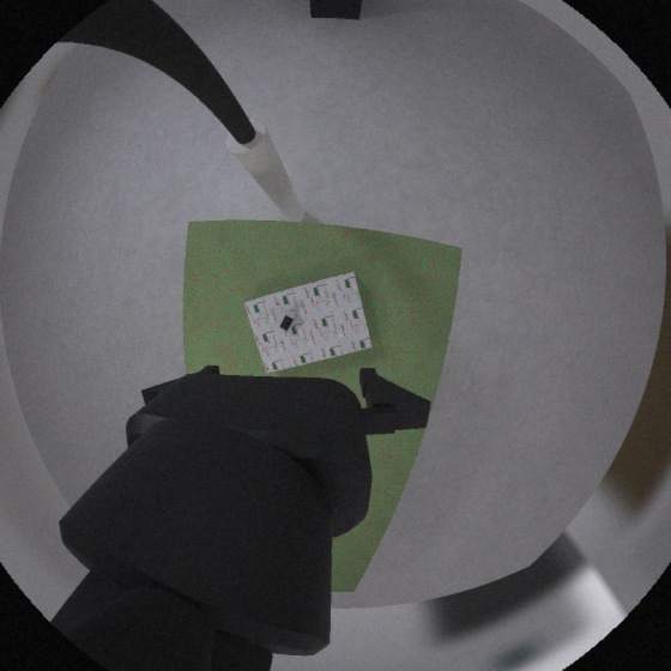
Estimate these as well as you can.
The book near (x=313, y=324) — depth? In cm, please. 46.2 centimeters
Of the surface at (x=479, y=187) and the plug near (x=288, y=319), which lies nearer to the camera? the plug near (x=288, y=319)
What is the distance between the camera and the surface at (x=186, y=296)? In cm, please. 47.6 centimeters
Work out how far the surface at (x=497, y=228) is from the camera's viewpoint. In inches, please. 44.1 inches
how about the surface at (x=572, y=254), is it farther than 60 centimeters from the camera yes
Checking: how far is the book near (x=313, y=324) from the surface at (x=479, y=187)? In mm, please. 1309 millimeters
